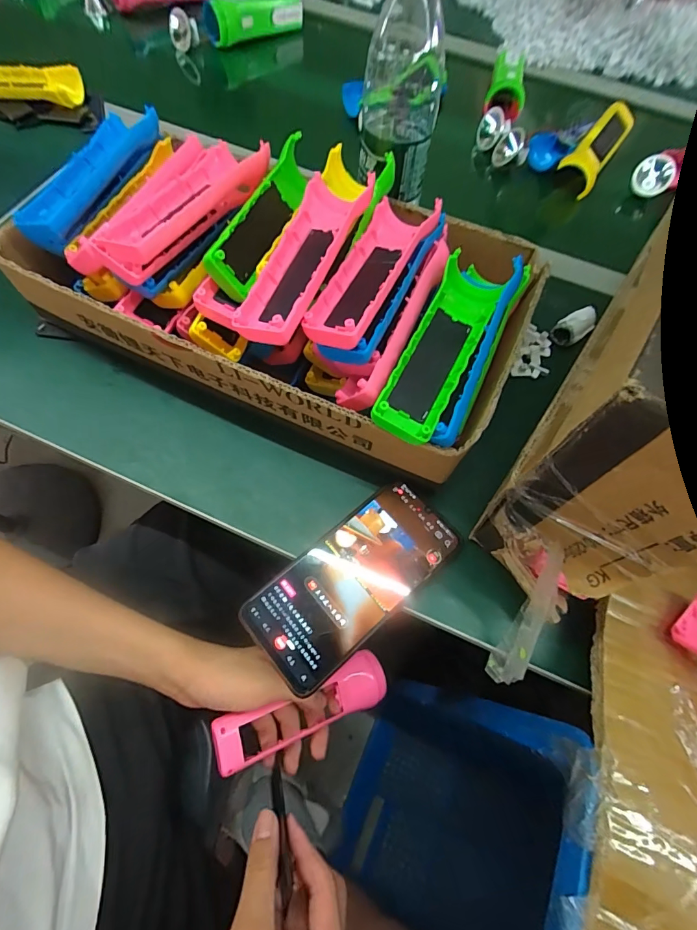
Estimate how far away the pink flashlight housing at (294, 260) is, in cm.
29.1
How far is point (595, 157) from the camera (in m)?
0.514
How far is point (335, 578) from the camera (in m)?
0.305
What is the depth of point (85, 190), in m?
0.329
